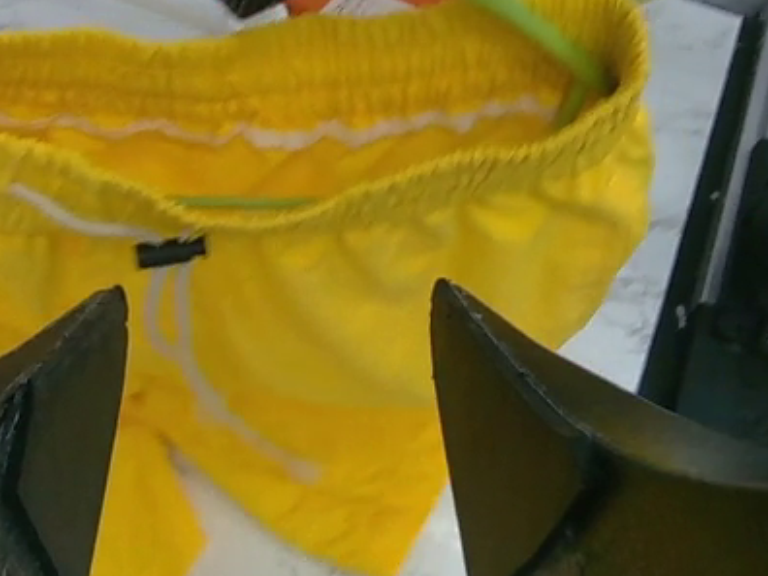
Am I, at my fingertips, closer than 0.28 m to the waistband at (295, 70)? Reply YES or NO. YES
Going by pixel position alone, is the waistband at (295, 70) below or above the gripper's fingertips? above
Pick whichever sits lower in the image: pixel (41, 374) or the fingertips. pixel (41, 374)
